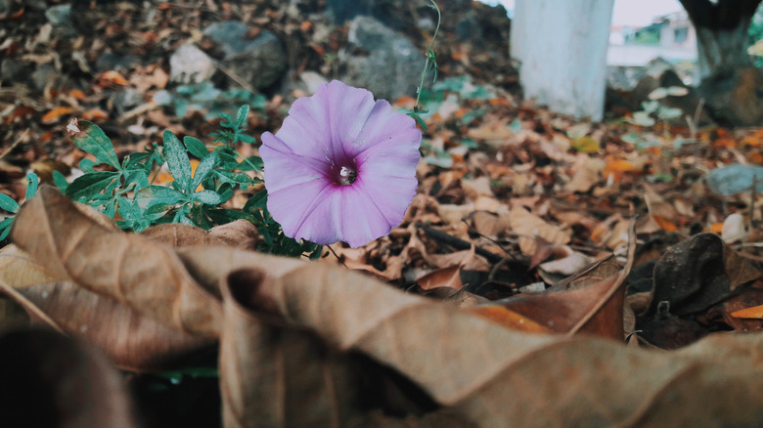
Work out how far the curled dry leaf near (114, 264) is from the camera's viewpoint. Approximately 0.229 meters.
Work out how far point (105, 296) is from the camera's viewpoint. Approximately 0.229 meters.
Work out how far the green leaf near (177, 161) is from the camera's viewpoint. Approximately 0.343 meters.
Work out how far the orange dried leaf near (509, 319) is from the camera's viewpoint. Approximately 0.239 meters.
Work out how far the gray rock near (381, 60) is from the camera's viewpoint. Approximately 1.251 meters.
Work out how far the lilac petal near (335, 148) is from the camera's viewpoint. Approximately 0.358 meters.
